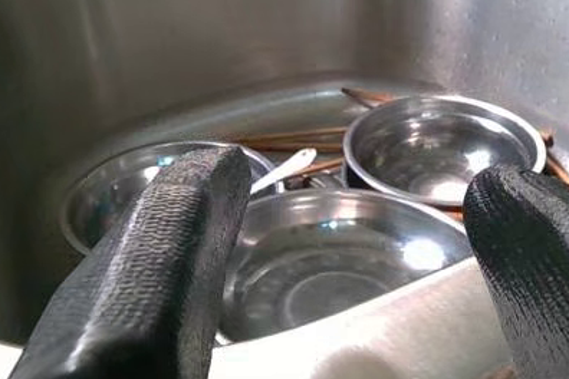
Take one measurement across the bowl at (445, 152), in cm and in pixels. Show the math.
True size: about 15.6 cm
Opposite edges: (344, 152), (545, 152)
Size in the image = 545 - 344 = 201 px
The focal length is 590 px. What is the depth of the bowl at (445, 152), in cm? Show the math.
Distance from the camera = focal length * true size / size in the image = 590 * 15.6 / 201 = 45.8 cm
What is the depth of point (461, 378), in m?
0.10
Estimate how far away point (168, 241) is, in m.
0.07
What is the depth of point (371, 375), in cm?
10.2
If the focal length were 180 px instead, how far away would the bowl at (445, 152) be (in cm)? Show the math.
Distance from the camera = focal length * true size / size in the image = 180 * 15.6 / 201 = 14.0 cm
